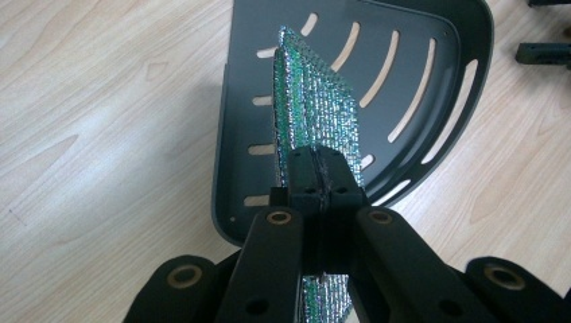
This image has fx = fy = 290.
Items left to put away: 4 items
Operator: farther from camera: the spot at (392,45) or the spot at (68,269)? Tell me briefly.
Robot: The spot at (392,45) is the more distant one.
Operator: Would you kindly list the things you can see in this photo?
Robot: I can see a black gripper, a glittery green and silver pad, a dark slotted tray, a light wood-grain surface and part of a dark object at the top right.
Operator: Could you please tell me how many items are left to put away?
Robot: 4 items
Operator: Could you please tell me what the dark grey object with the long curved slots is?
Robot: A slotted, fan-shaped tray
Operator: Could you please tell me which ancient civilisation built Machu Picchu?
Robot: Machu Picchu was built by the Inca civilisation in the fifteenth century.
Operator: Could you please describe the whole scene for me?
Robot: A black gripper is holding a sparkly green and silver item, which looks like a scouring sponge, over a dark grey tray. The tray has a curved side and slots cut through it, and it rests on a pale wood-grain surface. Part of another dark object shows at the top right edge.
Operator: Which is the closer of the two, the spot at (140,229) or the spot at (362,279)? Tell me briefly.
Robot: The spot at (362,279) is closer.
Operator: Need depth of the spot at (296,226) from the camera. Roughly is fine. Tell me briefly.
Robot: Roughly 7 cm.
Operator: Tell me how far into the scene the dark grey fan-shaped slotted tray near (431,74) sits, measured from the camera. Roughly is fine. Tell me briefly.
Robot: Estimated at 27 cm.
